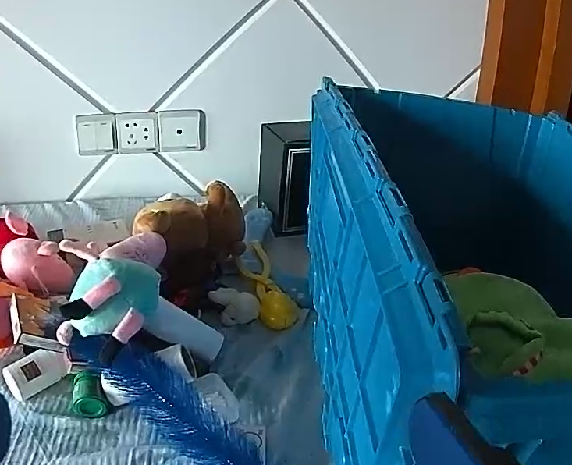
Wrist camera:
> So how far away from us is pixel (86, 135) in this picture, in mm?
around 887 mm
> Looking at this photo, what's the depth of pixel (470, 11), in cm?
around 92.3 cm
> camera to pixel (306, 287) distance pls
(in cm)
around 71.8 cm
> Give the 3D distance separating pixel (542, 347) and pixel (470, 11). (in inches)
around 32.3 in
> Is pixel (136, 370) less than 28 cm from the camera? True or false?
false
